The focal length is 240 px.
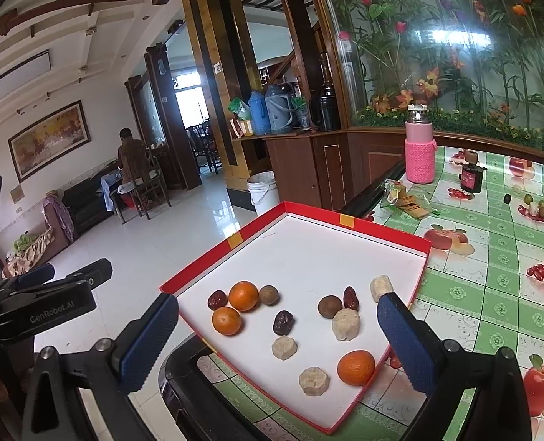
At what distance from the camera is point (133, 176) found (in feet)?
8.665

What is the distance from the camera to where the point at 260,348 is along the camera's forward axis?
21.2cm

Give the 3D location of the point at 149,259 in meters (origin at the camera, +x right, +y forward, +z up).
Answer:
(-1.120, 1.936, -0.346)

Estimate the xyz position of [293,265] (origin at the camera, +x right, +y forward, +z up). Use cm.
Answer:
(2.9, 31.3, -6.0)

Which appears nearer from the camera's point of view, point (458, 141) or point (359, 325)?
point (359, 325)

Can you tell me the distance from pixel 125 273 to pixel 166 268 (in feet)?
1.581

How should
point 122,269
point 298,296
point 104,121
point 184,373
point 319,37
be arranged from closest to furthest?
point 184,373 < point 298,296 < point 319,37 < point 122,269 < point 104,121

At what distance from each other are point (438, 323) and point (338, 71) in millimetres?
1503

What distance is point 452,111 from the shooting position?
0.939 m

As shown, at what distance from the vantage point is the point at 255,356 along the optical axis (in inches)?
8.04

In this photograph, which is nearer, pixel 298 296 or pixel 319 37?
pixel 298 296

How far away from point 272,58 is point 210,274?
5.721 m

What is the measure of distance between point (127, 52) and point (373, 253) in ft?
15.877

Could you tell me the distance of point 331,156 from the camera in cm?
149.5

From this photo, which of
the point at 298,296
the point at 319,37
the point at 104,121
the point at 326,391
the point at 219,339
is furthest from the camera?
the point at 104,121

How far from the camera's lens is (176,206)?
3.044 metres

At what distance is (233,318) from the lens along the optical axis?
22.6 cm

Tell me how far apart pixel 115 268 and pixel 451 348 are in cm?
248.9

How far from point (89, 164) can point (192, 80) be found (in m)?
2.867

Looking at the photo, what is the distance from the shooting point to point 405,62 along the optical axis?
963 millimetres

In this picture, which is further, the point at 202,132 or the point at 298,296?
the point at 202,132

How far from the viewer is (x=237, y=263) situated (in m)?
0.338

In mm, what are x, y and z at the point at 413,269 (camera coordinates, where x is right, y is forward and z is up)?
(181, 260, -62)
